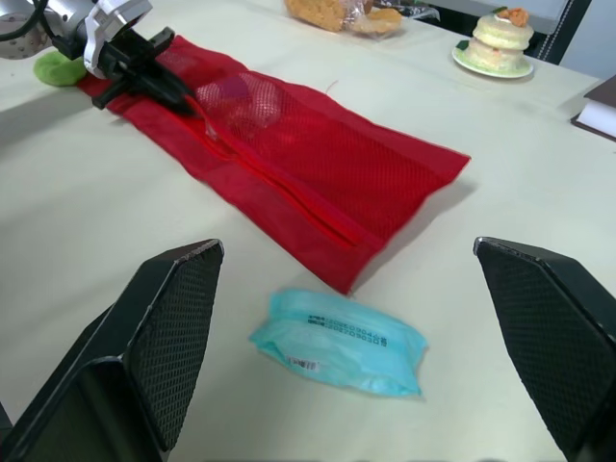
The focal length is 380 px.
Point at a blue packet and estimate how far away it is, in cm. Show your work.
Pixel: (330, 339)
Opposite edges: (267, 320), (416, 365)
Size in pixels = √((416 - 267)² + (365 - 320)²) = 156 px
True size ≈ 9.8 cm
Distance from the camera = focal length × true size / size in pixels = 380 × 9.8 / 156 = 23.9 cm
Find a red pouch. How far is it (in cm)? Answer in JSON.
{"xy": [330, 182], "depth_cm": 33.6}
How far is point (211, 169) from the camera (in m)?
0.356
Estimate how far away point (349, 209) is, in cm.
31.2
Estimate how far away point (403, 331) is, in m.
0.236
